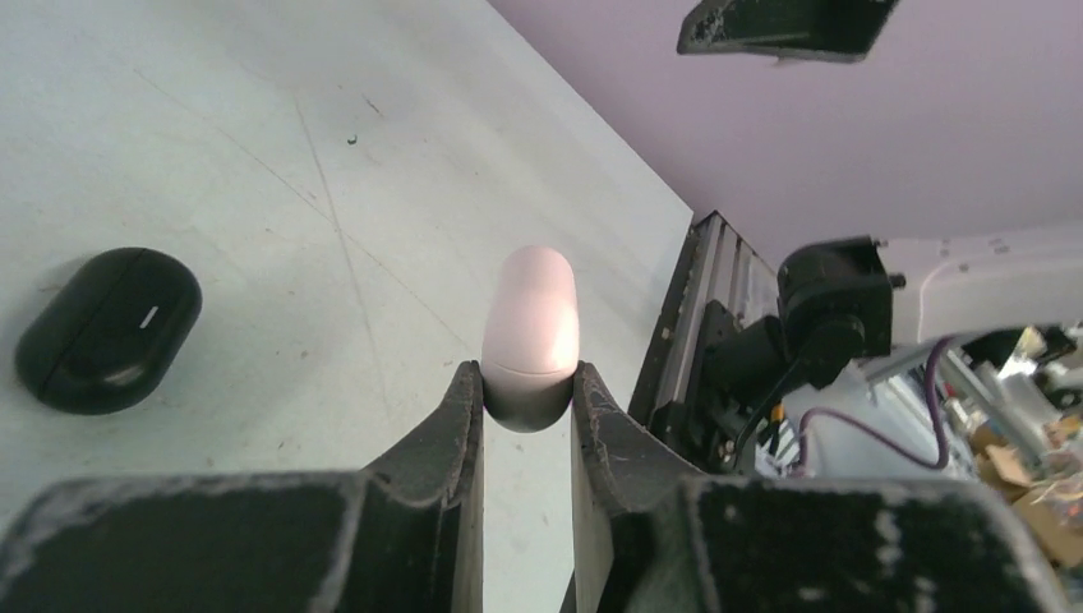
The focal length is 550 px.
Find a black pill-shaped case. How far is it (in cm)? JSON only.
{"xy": [102, 339], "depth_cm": 17.9}
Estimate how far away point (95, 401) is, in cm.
17.5
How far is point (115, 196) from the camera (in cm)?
23.1
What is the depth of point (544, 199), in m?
0.46
